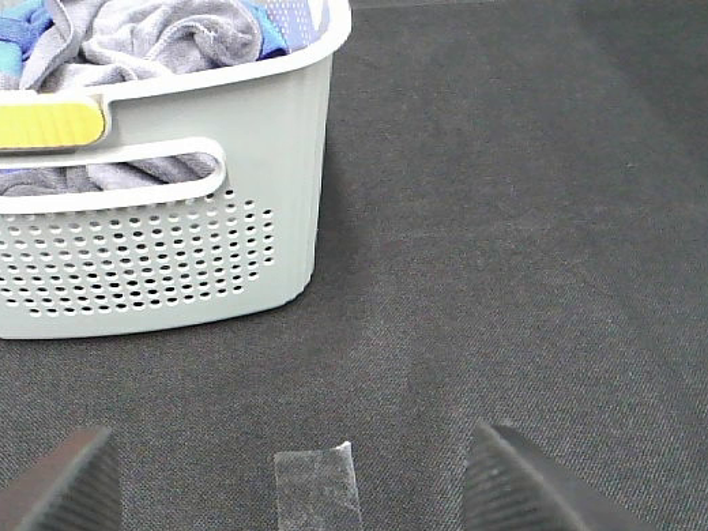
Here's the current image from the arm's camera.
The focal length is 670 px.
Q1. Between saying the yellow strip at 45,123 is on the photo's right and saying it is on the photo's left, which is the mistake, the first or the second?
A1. the first

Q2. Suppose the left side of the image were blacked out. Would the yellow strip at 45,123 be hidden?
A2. yes

